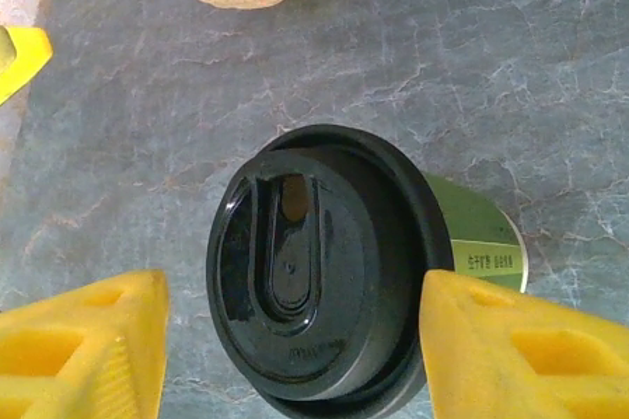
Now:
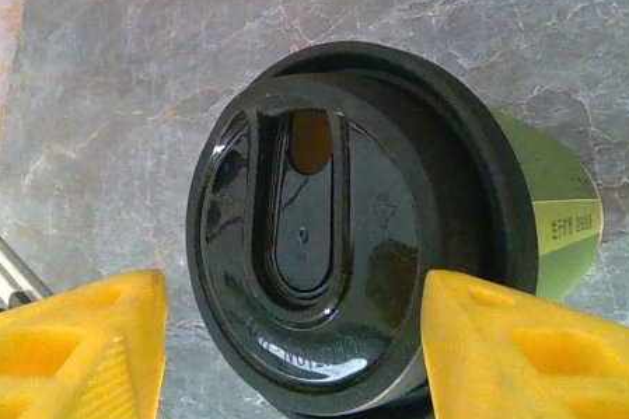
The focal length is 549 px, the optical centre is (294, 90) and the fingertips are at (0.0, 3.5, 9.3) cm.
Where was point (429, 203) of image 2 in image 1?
[373, 244]
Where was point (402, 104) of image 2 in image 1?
[359, 170]
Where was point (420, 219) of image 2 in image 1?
[367, 255]
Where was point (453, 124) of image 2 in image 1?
[392, 183]
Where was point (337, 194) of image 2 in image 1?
[313, 237]
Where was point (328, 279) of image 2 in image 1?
[307, 299]
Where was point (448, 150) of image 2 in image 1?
[389, 201]
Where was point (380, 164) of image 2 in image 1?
[342, 211]
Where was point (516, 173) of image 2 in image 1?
[438, 218]
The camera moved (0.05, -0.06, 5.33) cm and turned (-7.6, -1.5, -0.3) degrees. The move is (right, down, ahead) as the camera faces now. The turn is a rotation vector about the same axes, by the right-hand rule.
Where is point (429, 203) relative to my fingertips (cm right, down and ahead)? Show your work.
Same point in image 1: (373, 244)
Lens distortion: small
With the camera's turn undone = (373, 244) rotated by (7.6, 1.5, 0.3) degrees = (385, 169)
Parallax in x = 385 - 429 = -44 px
Pixels from centre = 385 - 294 = 91 px
Depth = (focal length * move right - pixels from centre * move ahead) / parallax = (549 * 0.05 - 91 * 5.33) / (-44) = (27.45 - 485.03) / (-44) = -457.58 / (-44) = 10.4 cm
Right of the camera = (x - centre x) * depth / focal length = (429 - 294) * 10.4 / 549 = 2.6 cm
Down from the camera = (y - centre y) * depth / focal length = (203 - 90) * 10.4 / 549 = 2.1 cm
From the fingertips = (right, down, depth) - fingertips = (2.6, 2.1, 10.4) - (0.0, 3.5, 9.3) = (2.6, -1.4, 1.1) cm
If I closed now, would that point be between the fingertips? no
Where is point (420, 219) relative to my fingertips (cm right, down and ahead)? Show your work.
Same point in image 1: (367, 255)
Lens distortion: small
With the camera's turn undone = (367, 255) rotated by (7.6, 1.5, 0.3) degrees = (379, 179)
Parallax in x = 379 - 420 = -41 px
Pixels from centre = 379 - 294 = 85 px
Depth = (focal length * move right - pixels from centre * move ahead) / parallax = (549 * 0.05 - 85 * 5.33) / (-41) = (27.45 - 453.05) / (-41) = -425.6 / (-41) = 10.4 cm
Right of the camera = (x - centre x) * depth / focal length = (420 - 294) * 10.4 / 549 = 2.4 cm
Down from the camera = (y - centre y) * depth / focal length = (219 - 90) * 10.4 / 549 = 2.4 cm
From the fingertips = (right, down, depth) - fingertips = (2.4, 2.4, 10.4) - (0.0, 3.5, 9.3) = (2.4, -1.1, 1.1) cm
If I closed now, would that point be between the fingertips? maybe
